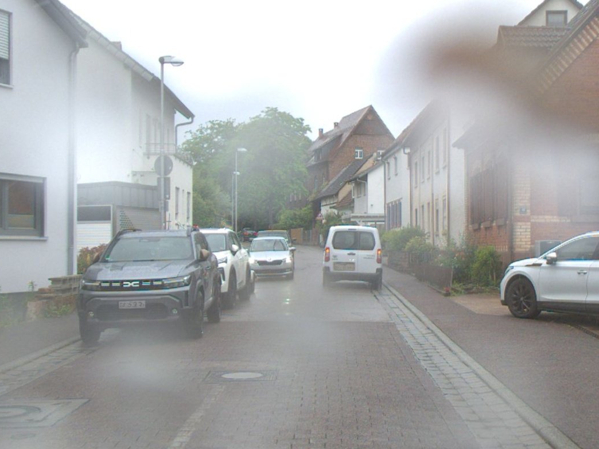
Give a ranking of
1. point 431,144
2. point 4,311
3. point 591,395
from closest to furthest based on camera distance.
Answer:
point 591,395 < point 4,311 < point 431,144

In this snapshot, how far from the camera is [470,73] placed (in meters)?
36.3

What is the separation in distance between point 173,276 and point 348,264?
13564 mm

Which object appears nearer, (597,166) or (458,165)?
(597,166)

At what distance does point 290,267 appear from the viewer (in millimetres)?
32457

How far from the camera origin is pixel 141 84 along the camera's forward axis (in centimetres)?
3744

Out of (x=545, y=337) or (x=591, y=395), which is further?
(x=545, y=337)

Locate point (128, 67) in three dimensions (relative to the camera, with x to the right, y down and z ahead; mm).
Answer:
(-6616, -5825, 36500)

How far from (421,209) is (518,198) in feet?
80.7

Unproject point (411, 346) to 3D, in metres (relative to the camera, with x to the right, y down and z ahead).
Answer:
(1.60, 1.67, 13.23)

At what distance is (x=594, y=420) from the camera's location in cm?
748

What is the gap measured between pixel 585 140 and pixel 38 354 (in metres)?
15.9

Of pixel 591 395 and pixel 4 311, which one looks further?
pixel 4 311

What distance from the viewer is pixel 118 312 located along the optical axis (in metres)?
13.5

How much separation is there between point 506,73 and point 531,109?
7.36 ft

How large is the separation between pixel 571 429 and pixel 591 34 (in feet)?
60.5

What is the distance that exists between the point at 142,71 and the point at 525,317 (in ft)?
77.3

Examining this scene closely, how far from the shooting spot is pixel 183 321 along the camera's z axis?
13544 millimetres

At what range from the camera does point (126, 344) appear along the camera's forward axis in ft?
46.6

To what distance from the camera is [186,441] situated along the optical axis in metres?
7.24

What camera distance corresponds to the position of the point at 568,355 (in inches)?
462

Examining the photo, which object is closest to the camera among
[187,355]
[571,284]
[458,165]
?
[187,355]

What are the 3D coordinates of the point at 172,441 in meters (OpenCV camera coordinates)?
(-0.97, 1.59, 7.17)
